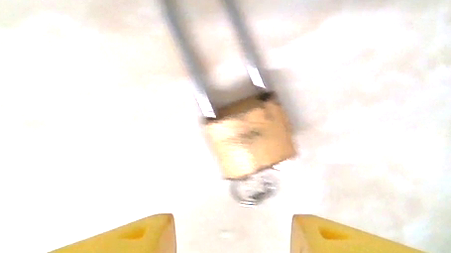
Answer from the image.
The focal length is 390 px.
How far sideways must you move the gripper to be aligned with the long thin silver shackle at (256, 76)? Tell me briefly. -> It's 0.9 cm right.
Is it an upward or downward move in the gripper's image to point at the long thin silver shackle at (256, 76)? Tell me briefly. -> Go up to aim at the long thin silver shackle at (256, 76).
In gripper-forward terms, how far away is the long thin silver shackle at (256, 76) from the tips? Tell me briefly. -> 6.7 cm more.
